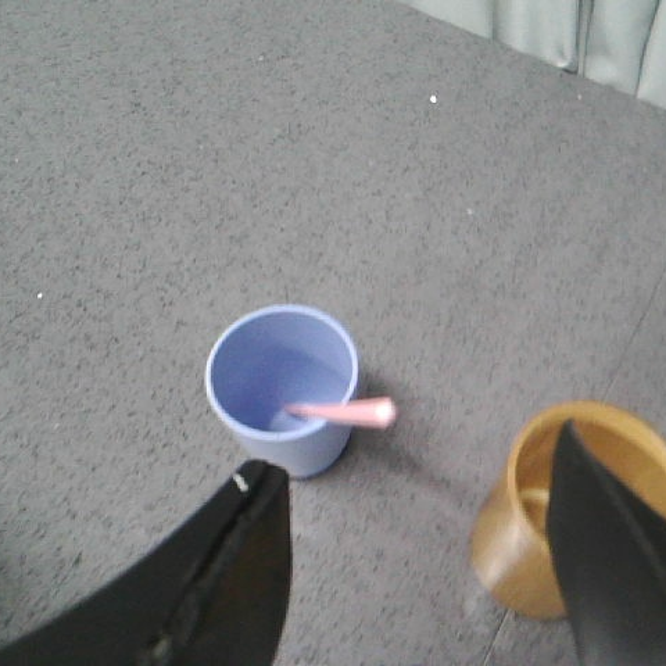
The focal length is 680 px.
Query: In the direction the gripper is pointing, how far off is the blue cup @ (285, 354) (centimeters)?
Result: The forward distance from the fingertips along the tool axis to the blue cup @ (285, 354) is 27.5 centimeters.
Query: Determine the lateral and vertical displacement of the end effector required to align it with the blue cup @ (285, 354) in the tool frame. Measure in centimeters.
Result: In the gripper's frame, pointing the fingers straight at the blue cup @ (285, 354) calls for a shift of 7.5 centimeters to the left and 9.3 centimeters down.
